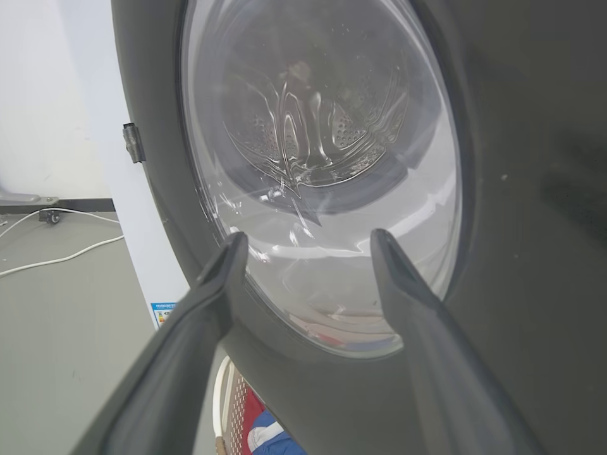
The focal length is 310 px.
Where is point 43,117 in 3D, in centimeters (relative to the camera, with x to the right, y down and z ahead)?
(-76.7, -32.6, 92.1)

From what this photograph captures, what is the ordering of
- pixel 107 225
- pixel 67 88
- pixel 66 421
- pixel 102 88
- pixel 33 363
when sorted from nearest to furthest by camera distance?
pixel 102 88
pixel 66 421
pixel 33 363
pixel 67 88
pixel 107 225

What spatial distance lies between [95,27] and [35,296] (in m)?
0.734

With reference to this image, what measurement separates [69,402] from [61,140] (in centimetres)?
77.5

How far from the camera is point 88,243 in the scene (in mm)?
966

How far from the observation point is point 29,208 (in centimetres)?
104.8

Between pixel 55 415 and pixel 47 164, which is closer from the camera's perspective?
pixel 55 415

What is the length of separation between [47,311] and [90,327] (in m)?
0.136

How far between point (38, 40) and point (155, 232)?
30.09 inches

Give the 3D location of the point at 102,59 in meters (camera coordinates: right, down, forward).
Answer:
(-0.226, -0.190, 0.349)

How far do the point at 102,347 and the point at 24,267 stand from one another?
16.93 inches

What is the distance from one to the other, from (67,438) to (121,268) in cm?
43.4

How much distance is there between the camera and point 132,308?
29.62 inches

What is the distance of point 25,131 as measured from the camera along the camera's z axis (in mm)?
939

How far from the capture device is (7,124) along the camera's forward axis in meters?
0.922

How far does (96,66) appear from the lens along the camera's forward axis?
0.353 m

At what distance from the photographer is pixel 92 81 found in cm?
36.1

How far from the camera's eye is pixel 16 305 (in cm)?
75.6

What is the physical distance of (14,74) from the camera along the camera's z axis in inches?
33.39

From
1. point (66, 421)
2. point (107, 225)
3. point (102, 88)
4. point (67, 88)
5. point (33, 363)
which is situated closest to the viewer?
point (102, 88)

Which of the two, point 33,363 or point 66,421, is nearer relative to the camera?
point 66,421

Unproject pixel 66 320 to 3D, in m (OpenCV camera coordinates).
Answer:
(-0.538, 0.210, 0.723)

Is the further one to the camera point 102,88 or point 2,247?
point 2,247
